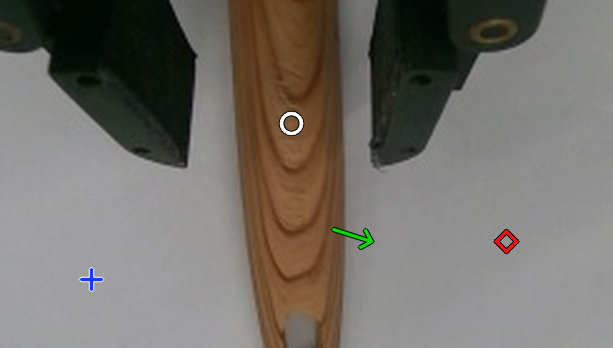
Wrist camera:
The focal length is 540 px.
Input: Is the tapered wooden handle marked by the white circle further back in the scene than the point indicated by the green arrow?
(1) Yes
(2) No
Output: (2)
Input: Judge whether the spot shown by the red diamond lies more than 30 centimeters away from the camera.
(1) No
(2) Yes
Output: (1)
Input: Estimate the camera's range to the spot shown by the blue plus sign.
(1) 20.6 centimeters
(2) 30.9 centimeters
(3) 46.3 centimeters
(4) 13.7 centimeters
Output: (4)
